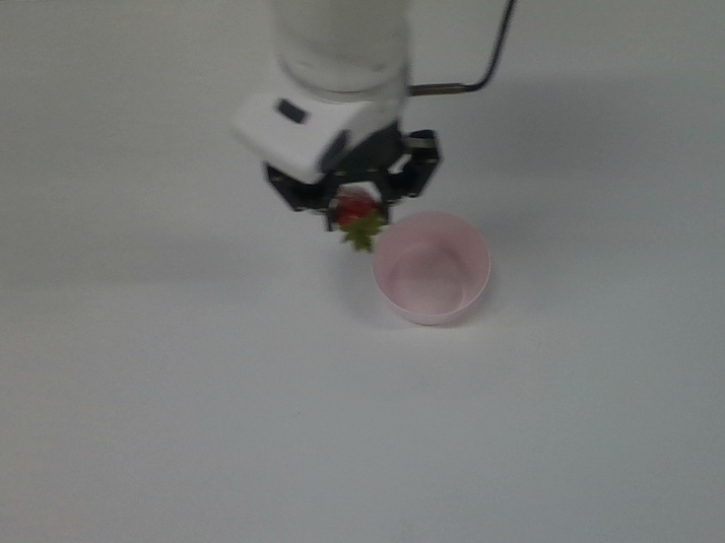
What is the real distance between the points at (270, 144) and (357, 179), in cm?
14.9
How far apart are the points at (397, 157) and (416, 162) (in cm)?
1.9
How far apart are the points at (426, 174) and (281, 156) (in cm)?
17.8
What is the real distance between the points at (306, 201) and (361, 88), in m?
0.189
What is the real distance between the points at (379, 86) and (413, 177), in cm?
16.4
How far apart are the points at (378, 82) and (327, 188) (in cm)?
15.6
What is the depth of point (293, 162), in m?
0.572
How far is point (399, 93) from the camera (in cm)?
59.7
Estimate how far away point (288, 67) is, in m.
0.579
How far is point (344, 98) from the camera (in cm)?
57.3
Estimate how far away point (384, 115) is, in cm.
60.3
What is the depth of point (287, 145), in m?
0.571
